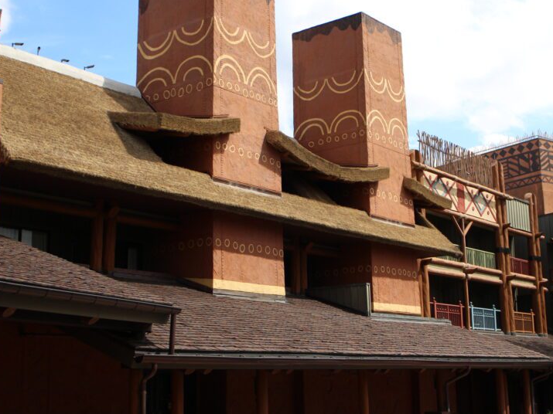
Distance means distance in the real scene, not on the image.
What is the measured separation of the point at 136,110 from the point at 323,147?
26.1ft

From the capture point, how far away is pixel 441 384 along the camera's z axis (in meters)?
23.7

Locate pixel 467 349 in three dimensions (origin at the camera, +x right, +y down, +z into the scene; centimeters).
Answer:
(542, 405, 2300)

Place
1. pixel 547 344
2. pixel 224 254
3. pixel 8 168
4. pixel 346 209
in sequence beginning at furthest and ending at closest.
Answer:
pixel 547 344, pixel 346 209, pixel 224 254, pixel 8 168

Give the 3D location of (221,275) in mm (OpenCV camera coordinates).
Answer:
(-1308, 1631, 19465)

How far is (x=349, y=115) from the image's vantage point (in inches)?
1052

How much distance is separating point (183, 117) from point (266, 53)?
398 cm

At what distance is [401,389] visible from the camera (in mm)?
25632

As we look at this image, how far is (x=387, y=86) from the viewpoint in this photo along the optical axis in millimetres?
27656

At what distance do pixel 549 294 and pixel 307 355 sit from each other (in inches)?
1077

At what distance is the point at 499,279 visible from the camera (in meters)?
34.3

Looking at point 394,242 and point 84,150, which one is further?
point 394,242

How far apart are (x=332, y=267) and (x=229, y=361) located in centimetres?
1086

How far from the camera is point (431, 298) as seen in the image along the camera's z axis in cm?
3233

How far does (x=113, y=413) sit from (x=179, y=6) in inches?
438

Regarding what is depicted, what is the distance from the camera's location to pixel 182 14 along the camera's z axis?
72.6 feet

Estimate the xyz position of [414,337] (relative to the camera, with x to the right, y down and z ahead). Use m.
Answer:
(3.84, 3.64, 22.52)

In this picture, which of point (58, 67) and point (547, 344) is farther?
point (547, 344)

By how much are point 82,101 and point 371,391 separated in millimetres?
11886

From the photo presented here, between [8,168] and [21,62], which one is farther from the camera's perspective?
[21,62]

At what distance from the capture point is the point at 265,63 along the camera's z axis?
23.0m

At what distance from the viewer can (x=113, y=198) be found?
1766 cm

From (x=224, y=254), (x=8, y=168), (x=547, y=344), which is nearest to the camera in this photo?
(x=8, y=168)
